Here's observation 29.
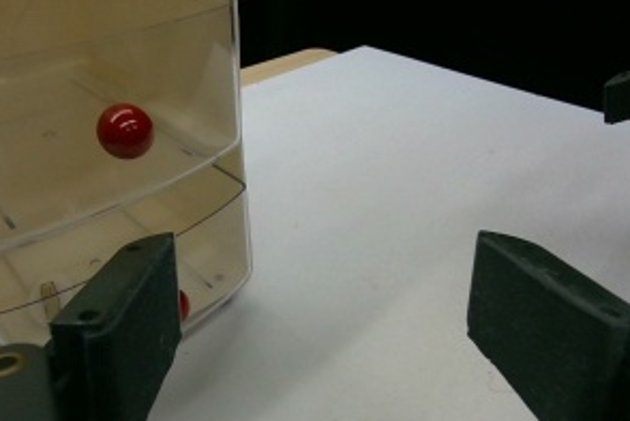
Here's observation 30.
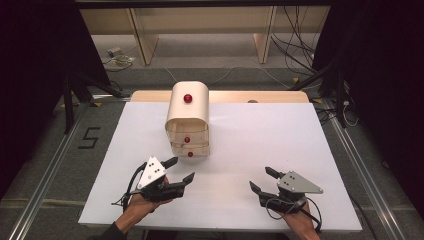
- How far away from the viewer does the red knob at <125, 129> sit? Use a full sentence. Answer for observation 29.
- The distance between the lens and the red knob at <125, 129> is 142 mm.
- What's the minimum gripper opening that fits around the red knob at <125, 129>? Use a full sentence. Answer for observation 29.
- The true width of the red knob at <125, 129> is 16 mm.
